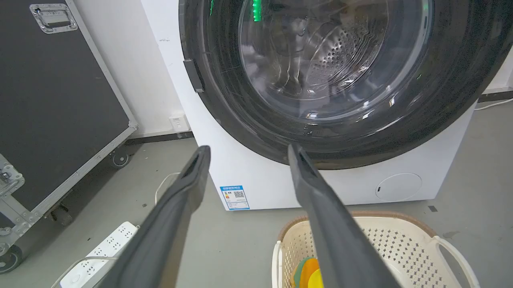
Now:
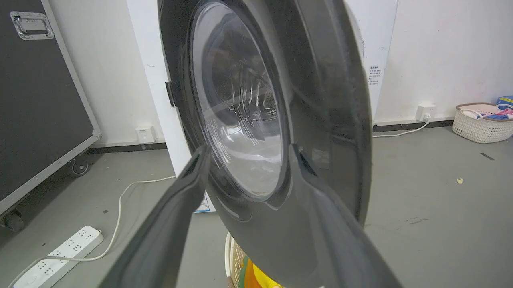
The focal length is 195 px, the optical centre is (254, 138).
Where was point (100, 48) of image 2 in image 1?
[124, 34]
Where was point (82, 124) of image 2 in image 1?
[116, 117]
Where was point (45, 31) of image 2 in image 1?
[68, 22]
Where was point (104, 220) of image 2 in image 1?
[143, 214]
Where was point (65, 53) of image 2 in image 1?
[91, 44]
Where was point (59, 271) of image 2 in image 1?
[100, 270]
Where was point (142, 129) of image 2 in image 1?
[175, 118]
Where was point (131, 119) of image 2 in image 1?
[163, 108]
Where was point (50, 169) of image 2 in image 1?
[90, 163]
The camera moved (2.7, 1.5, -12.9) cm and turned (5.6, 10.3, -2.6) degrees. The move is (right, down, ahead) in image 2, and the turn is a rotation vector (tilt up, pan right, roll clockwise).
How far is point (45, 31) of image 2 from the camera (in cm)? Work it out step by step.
Same point in image 1: (68, 22)
Lens distortion: too large to triangulate
Estimated depth ≈ 78.9 cm
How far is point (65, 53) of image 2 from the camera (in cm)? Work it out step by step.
Same point in image 1: (91, 44)
Lens distortion: too large to triangulate
Estimated depth ≈ 88.8 cm
